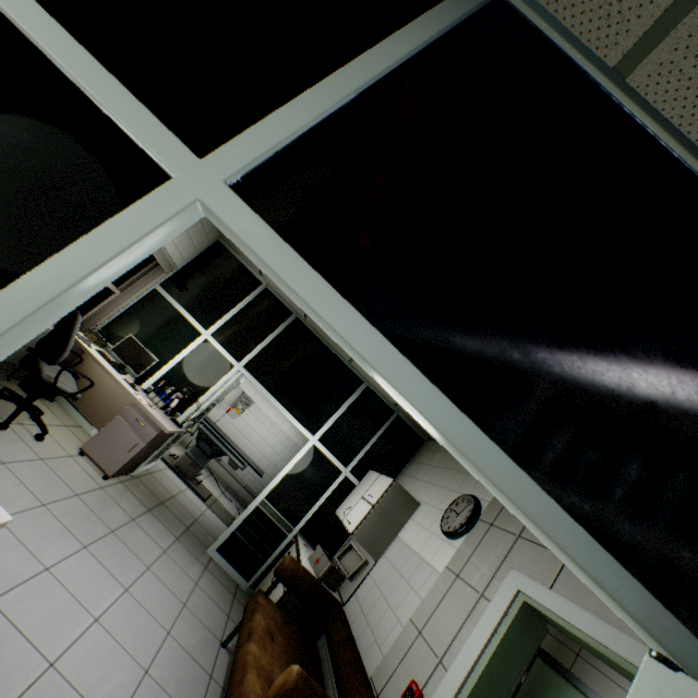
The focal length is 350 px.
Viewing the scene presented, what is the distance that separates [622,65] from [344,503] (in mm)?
5103

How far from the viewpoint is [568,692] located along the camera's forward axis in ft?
14.7

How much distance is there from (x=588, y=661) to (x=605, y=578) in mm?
5900

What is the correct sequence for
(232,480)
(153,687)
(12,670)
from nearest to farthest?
(12,670), (153,687), (232,480)

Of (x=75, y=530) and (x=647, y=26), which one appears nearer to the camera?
(x=647, y=26)

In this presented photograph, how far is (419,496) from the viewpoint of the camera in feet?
14.3

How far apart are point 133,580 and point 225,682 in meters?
1.16

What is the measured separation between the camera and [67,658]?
207cm

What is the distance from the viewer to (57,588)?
240 centimetres

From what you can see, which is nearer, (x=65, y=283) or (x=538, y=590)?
(x=65, y=283)

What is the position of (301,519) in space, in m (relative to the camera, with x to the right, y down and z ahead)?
(-0.68, 2.46, 5.04)

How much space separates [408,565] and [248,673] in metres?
1.67

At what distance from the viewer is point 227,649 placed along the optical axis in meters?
3.35

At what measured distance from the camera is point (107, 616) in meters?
2.54

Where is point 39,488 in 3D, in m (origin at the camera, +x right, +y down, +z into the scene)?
(-2.73, 1.23, 3.08)

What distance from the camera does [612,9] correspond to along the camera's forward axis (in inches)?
41.3

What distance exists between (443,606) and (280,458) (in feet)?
21.1

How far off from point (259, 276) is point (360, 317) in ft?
17.4

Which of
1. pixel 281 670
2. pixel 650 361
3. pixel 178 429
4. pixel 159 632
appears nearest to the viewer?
pixel 650 361

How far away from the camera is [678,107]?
110cm

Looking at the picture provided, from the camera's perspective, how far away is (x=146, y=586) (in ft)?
10.4

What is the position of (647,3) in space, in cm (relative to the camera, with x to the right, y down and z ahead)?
(85, -99, 100)
